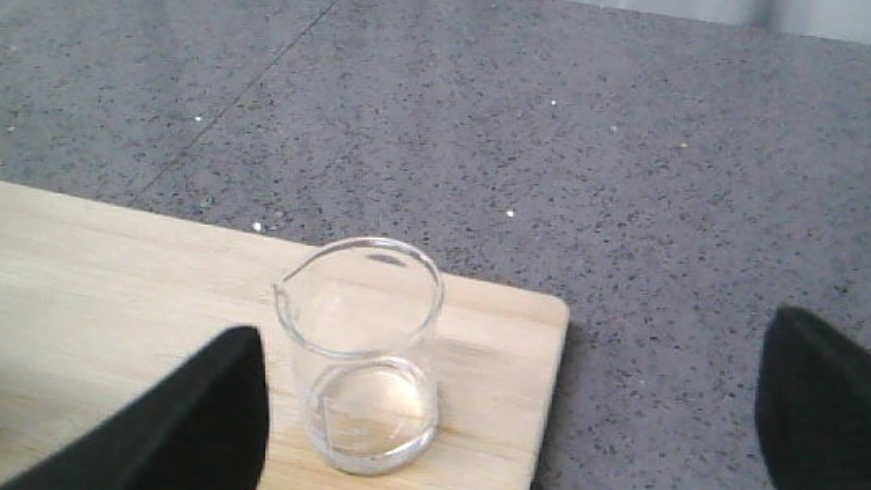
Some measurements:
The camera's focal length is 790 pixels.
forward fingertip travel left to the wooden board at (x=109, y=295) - 175 mm
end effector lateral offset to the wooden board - 156 mm to the left
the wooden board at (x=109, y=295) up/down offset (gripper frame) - 88 mm down
